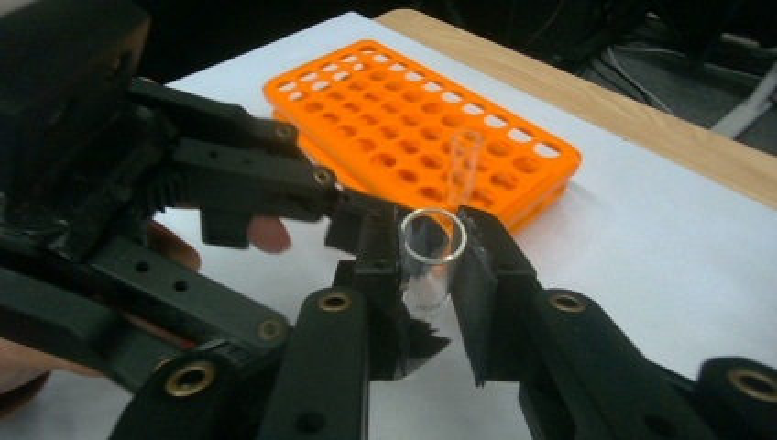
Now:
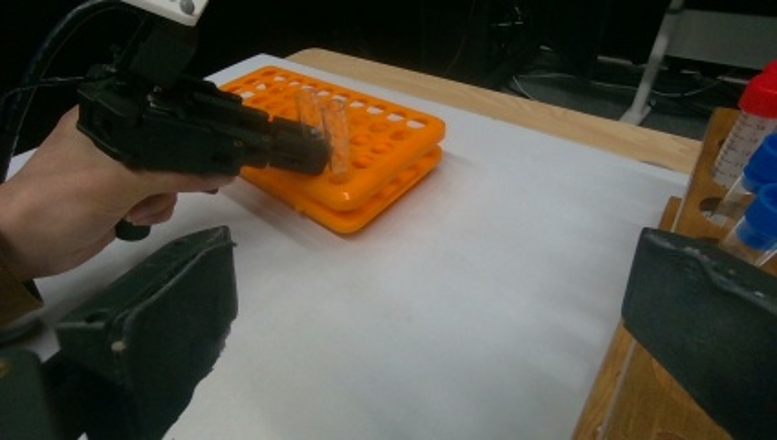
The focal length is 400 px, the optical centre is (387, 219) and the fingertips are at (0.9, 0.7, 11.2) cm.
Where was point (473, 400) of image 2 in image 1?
out of view
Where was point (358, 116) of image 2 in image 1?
[474, 128]
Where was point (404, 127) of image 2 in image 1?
[531, 152]
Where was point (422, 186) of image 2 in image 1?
[536, 220]
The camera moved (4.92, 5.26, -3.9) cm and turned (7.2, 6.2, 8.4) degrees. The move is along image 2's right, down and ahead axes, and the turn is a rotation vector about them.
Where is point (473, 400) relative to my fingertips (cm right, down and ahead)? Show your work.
Same point in image 1: out of view, so can't triangulate
Depth ≈ 20.7 cm
Right of the camera = (x - centre x) · depth / focal length = (473 - 387) · 20.7 / 400 = 4.5 cm
Down from the camera = (y - centre y) · depth / focal length = (400 - 219) · 20.7 / 400 = 9.4 cm
From the fingertips = (right, down, depth) - fingertips = (4.5, 9.4, 20.7) - (0.9, 0.7, 11.2) = (3.6, 8.7, 9.5) cm
Would closing now pinch that exact spot? no
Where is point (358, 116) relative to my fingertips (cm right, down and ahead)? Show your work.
Same point in image 1: (474, 128)
Lens distortion: small
With the camera's turn undone = (474, 128) rotated by (-7.2, -6.2, -8.4) degrees = (418, 172)
Parallax in x = 418 - 358 = 60 px
Pixels from centre = 418 - 387 = 31 px
Depth = (focal length · move right - pixels from centre · move ahead) / parallax = (400 · 4.92 - 31 · (-3.9)) / 60 = (1968 - (-120.9)) / 60 = 2088.9 / 60 = 34.8 cm
Right of the camera = (x - centre x) · depth / focal length = (358 - 387) · 34.8 / 400 = -2.5 cm
Down from the camera = (y - centre y) · depth / focal length = (116 - 219) · 34.8 / 400 = -9.0 cm
From the fingertips = (right, down, depth) - fingertips = (-2.5, -9.0, 34.8) - (0.9, 0.7, 11.2) = (-3.4, -9.7, 23.6) cm
Would closing now pinch that exact spot? no
